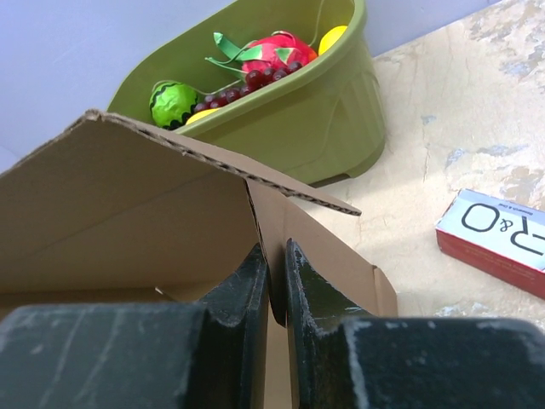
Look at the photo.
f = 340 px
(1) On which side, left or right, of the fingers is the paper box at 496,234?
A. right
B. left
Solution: A. right
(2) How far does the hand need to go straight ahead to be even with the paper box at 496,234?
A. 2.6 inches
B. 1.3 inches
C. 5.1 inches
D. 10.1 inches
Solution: A. 2.6 inches
